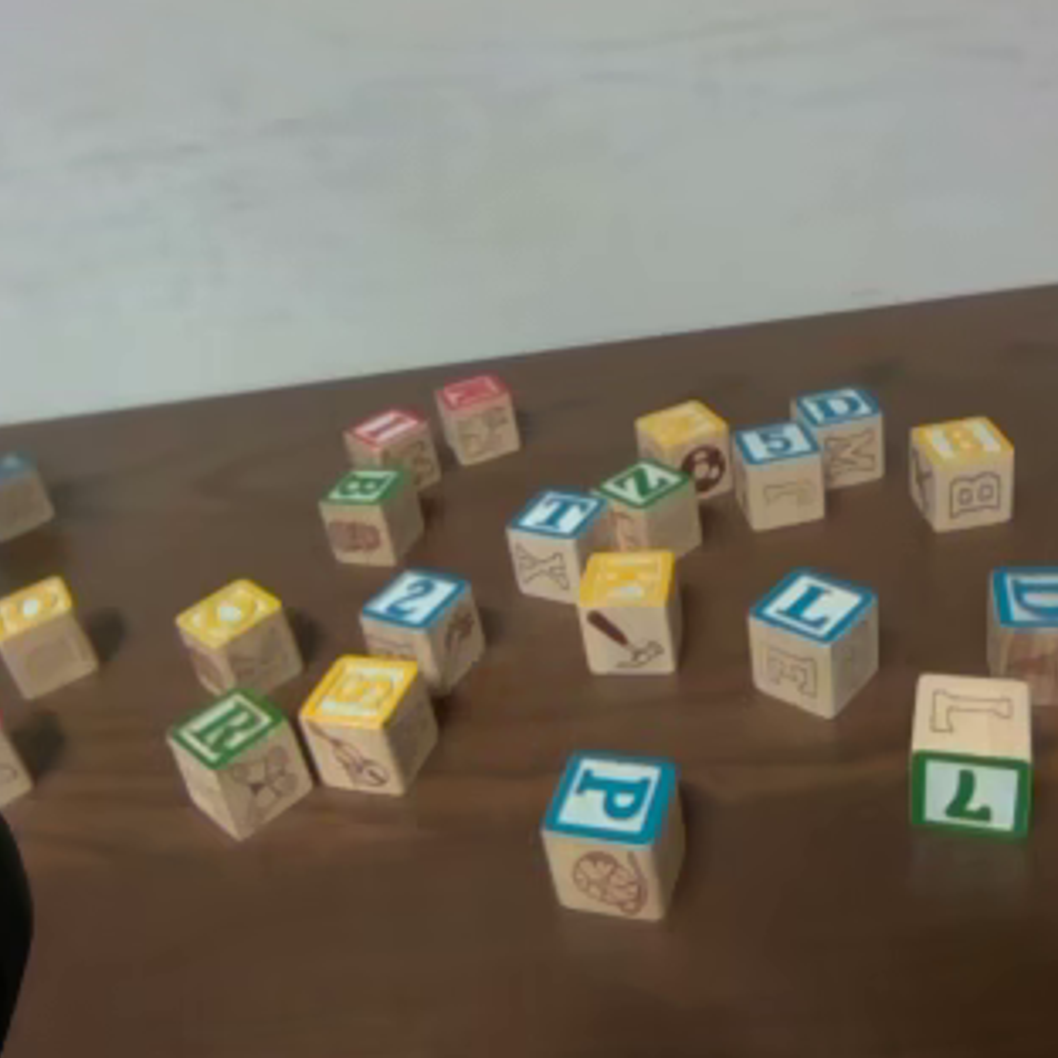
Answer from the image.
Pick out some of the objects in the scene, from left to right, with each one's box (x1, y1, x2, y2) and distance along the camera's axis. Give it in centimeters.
wooden alphabet block: [170, 688, 312, 841], 32.8 cm
wooden alphabet block: [176, 580, 302, 695], 38.1 cm
wooden alphabet block: [322, 468, 424, 566], 44.8 cm
wooden alphabet block: [359, 570, 485, 695], 37.0 cm
wooden alphabet block: [437, 373, 522, 465], 51.7 cm
wooden alphabet block: [509, 488, 610, 604], 40.4 cm
wooden alphabet block: [543, 753, 685, 919], 28.0 cm
wooden alphabet block: [576, 549, 682, 675], 36.2 cm
wooden alphabet block: [597, 461, 702, 556], 41.2 cm
wooden alphabet block: [634, 400, 732, 498], 44.9 cm
wooden alphabet block: [732, 424, 824, 532], 42.8 cm
wooden alphabet block: [749, 570, 878, 719], 33.1 cm
wooden alphabet block: [794, 387, 885, 488], 44.2 cm
wooden alphabet block: [909, 417, 1014, 532], 40.7 cm
wooden alphabet block: [912, 675, 1031, 838], 28.8 cm

